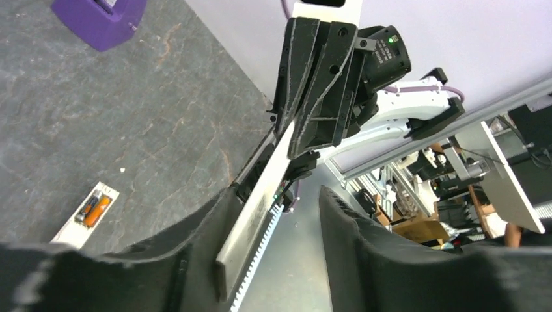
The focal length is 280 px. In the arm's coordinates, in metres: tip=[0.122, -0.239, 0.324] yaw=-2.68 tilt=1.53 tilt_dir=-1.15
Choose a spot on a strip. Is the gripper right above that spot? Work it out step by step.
Strip: pixel (260, 208)
Going straight down, the gripper lands at: (273, 194)
Error right in the picture ≈ -0.009 m
Error up in the picture ≈ -0.011 m
Picture right, in the arm's axes = (cos(yaw), sin(yaw)) = (cos(-2.68), sin(-2.68)) = (-0.895, -0.445)
Picture up, in the arm's axes = (-sin(yaw), cos(yaw)) = (0.445, -0.895)
Move = error right × picture right + error up × picture up = -0.009 × (-0.895, -0.445) + (-0.011) × (0.445, -0.895) = (0.003, 0.014) m
New position = tip + move = (0.122, -0.239) + (0.003, 0.014) = (0.125, -0.225) m
Length of the move = √(0.003² + 0.014²) = 0.014 m
Lined up (within 0.02 m)? 0.014 < 0.02, so yes
